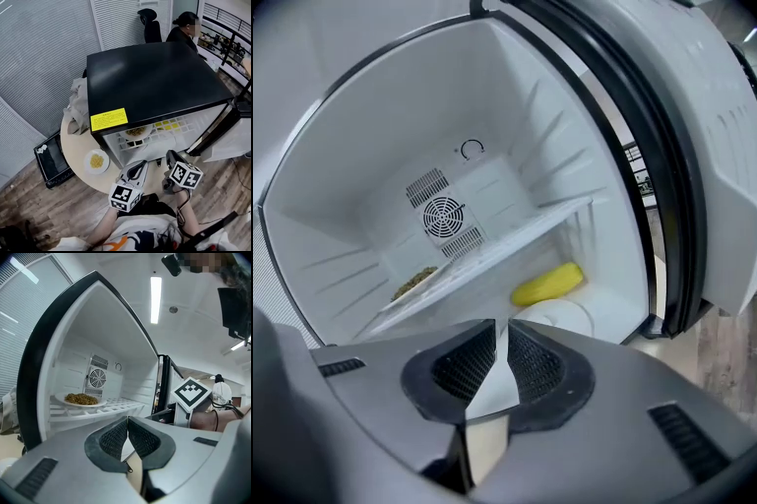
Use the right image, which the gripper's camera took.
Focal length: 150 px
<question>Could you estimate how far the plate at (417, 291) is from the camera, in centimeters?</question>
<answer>16.8cm</answer>
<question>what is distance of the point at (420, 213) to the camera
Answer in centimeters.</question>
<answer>27.2cm</answer>
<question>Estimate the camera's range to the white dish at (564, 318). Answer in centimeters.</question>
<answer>22.8cm</answer>
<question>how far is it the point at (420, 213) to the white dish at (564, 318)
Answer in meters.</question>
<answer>0.335m</answer>
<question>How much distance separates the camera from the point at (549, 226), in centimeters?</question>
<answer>14.3cm</answer>
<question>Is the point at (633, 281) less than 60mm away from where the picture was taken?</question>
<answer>No</answer>
